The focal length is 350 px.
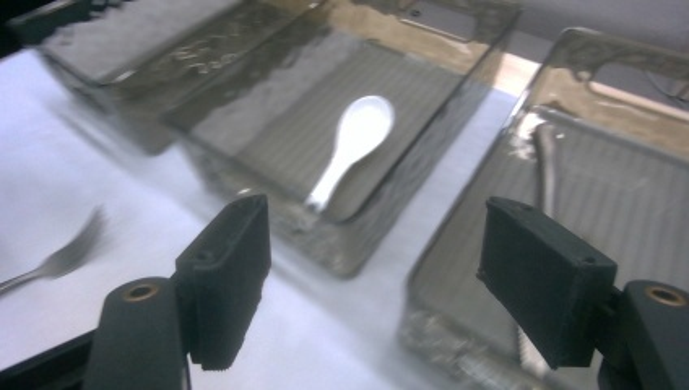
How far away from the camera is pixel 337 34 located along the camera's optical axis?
13.81 inches

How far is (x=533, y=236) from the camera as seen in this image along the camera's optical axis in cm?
7.9

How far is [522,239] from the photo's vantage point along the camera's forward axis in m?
0.083

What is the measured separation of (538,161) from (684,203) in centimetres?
10.4

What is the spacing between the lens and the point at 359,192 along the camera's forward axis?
28.0cm

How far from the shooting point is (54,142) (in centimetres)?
32.7

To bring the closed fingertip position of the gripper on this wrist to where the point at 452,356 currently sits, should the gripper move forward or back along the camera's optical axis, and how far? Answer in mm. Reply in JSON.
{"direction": "forward", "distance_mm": 62}

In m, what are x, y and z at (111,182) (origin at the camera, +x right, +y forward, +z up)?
(-0.197, 0.297, 0.011)

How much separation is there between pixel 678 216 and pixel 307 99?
0.315 meters

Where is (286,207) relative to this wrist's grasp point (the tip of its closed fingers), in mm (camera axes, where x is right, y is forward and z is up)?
(-41, 87, 0)

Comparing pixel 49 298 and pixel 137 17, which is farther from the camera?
pixel 137 17

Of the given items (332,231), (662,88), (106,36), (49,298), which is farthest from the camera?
(106,36)

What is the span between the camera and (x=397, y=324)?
8.73 inches

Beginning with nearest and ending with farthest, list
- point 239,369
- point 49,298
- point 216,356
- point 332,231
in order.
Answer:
point 216,356 → point 332,231 → point 239,369 → point 49,298

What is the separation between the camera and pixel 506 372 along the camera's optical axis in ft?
0.479

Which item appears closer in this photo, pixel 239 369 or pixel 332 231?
pixel 332 231

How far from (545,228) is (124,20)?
0.449m

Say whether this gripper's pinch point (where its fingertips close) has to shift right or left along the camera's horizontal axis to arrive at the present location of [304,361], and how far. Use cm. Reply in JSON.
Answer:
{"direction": "left", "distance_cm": 3.2}

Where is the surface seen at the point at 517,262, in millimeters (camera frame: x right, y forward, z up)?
(42, 85, -16)

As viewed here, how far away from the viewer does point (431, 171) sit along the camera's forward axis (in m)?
0.289

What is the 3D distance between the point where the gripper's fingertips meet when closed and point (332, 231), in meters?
0.077

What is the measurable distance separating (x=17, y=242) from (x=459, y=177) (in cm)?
34.5

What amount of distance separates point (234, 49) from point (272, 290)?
0.724 feet

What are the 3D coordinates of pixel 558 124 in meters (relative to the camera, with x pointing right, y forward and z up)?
(0.193, 0.316, 0.064)

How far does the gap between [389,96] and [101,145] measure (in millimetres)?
273

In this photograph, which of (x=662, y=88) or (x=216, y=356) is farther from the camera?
(x=662, y=88)

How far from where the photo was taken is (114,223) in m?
0.273
